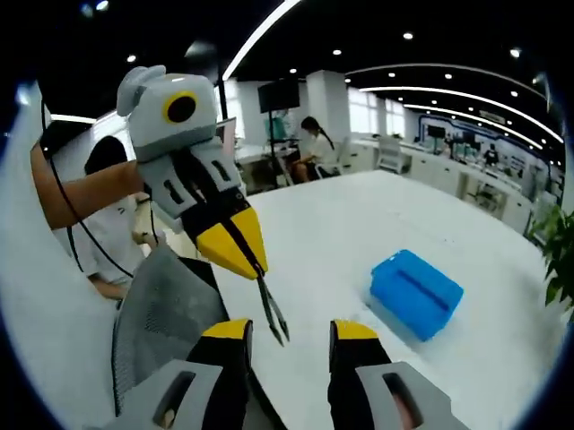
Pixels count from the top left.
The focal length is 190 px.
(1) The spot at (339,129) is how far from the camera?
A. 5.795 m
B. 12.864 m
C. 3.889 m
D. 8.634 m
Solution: C
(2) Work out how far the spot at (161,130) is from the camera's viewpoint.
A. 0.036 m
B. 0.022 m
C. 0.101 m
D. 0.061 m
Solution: C
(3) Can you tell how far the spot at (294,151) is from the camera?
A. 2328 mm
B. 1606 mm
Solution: A
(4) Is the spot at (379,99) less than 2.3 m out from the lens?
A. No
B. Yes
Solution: A
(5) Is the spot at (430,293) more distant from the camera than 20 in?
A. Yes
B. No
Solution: B
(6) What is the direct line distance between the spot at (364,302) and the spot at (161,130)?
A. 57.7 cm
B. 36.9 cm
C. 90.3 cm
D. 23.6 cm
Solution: B
